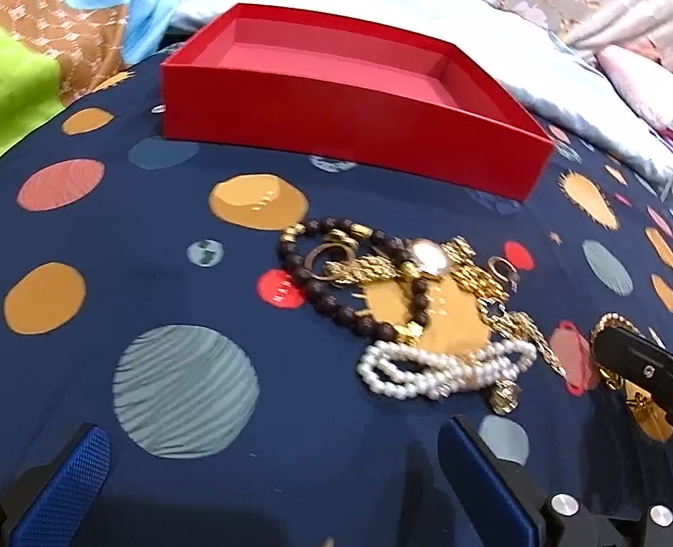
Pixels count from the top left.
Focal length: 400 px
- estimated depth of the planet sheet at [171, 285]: 145 millimeters
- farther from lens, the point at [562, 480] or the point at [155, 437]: the point at [562, 480]
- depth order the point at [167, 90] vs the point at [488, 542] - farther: the point at [167, 90]
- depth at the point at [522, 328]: 174 millimeters
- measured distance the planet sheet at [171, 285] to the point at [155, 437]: 61 millimeters
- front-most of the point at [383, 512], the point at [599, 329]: the point at [383, 512]
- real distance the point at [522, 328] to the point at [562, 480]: 72 millimeters
